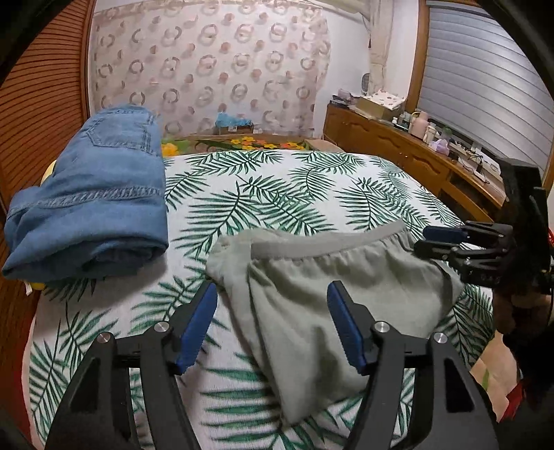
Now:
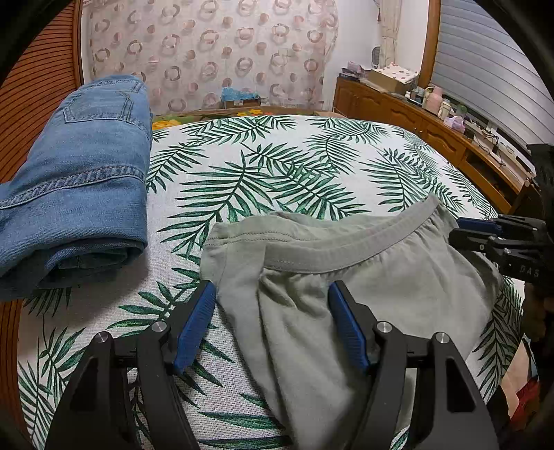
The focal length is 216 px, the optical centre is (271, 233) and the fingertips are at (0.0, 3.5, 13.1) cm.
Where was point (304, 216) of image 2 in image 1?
[283, 232]
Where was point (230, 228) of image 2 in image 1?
[229, 238]
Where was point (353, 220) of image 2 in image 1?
[322, 234]
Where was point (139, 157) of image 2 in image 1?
[160, 182]
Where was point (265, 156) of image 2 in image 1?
[255, 187]
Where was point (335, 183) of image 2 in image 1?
[311, 208]
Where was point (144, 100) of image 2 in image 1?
[157, 132]
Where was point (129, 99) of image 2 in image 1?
[146, 131]
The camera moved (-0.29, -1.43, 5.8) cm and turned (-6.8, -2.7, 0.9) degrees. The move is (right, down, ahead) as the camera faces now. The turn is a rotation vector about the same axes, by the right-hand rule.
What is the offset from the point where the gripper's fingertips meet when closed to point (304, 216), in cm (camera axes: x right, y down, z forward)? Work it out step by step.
Same point in image 1: (283, 232)
Lens distortion: small
Corrected for the turn = (283, 232) rotated by (6.8, 2.7, -0.9) degrees = (293, 206)
Parallax in x = 293 − 304 = -11 px
Pixels from centre = 293 − 271 = 22 px
Depth = (focal length × move right − pixels from centre × move ahead) / parallax = (216 × (-0.29) − 22 × 5.8) / (-11) = (-62.64 − 127.6) / (-11) = -190.24 / (-11) = 17.3 cm
Right of the camera = (x − centre x) × depth / focal length = (304 − 271) × 17.3 / 216 = 2.6 cm
Down from the camera = (y − centre y) × depth / focal length = (216 − 233) × 17.3 / 216 = -1.4 cm
From the fingertips = (right, down, depth) − fingertips = (2.6, -1.4, 17.3) − (0.0, 3.5, 13.1) = (2.6, -4.9, 4.2) cm
Is that point where the fingertips would close? no
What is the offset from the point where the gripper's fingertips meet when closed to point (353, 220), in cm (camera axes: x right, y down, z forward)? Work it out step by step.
Same point in image 1: (322, 234)
Lens distortion: too large to triangulate
Estimated depth ≈ 16.9 cm
Right of the camera ≈ 6.7 cm
Down from the camera ≈ -1.1 cm
From the fingertips = (right, down, depth) − fingertips = (6.7, -1.1, 16.9) − (0.0, 3.5, 13.1) = (6.7, -4.6, 3.8) cm
Is that point where the fingertips would close? no
